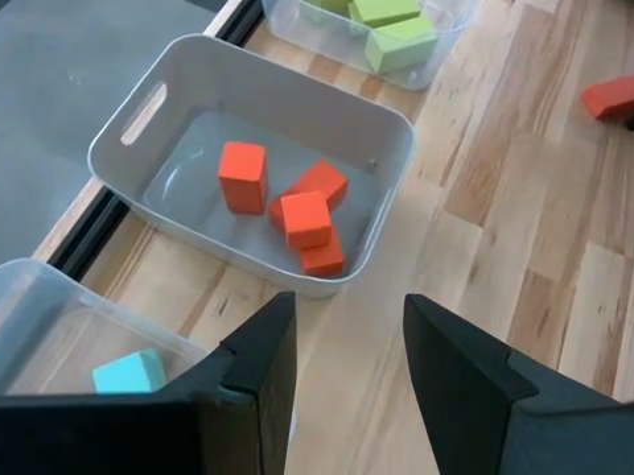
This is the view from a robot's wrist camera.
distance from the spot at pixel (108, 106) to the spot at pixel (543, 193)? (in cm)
Just about 141.3 cm.

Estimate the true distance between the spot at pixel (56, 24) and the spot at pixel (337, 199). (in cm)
Roughly 167.5 cm.

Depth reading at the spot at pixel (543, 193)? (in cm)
About 37.8 cm.

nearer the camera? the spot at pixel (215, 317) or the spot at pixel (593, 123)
The nearer one is the spot at pixel (215, 317).

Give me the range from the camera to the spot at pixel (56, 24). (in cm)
The camera is 152.4 cm from the spot at pixel (56, 24).

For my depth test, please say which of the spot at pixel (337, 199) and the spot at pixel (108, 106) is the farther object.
My answer is the spot at pixel (108, 106).

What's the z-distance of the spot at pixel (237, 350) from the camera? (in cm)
Its depth is about 7.4 cm.

